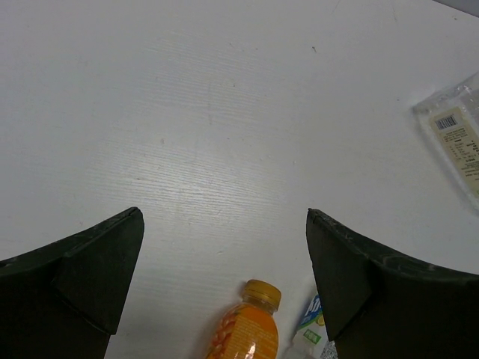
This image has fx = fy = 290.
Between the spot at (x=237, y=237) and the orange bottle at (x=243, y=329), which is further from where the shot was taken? The spot at (x=237, y=237)
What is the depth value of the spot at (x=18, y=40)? 13 inches
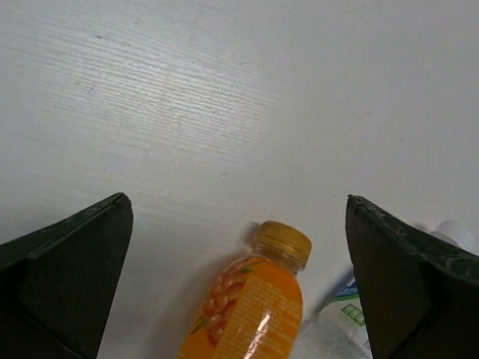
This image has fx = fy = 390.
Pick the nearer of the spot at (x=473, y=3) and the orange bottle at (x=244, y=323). The orange bottle at (x=244, y=323)
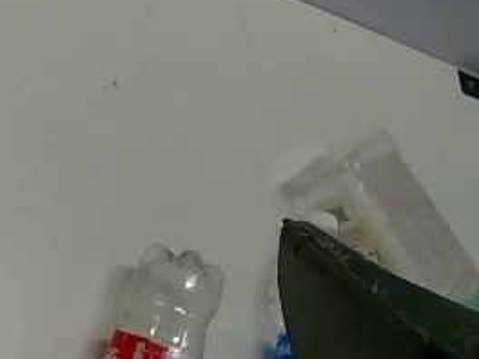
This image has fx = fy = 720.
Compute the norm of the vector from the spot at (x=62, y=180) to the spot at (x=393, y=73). 18 inches
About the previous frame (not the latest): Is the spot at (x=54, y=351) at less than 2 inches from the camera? No
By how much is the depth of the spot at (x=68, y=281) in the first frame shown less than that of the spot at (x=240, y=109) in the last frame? 22 inches
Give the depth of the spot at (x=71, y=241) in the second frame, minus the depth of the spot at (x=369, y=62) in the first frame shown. -13 inches
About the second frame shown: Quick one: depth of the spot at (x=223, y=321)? 9 inches
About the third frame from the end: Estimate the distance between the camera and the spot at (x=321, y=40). 17 inches
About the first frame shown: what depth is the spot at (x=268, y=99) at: 15 inches
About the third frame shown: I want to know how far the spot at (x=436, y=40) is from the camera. 34 inches
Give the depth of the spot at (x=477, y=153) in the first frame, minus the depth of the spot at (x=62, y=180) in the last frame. -5 inches
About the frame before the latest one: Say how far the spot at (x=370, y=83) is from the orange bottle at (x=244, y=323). 8 inches
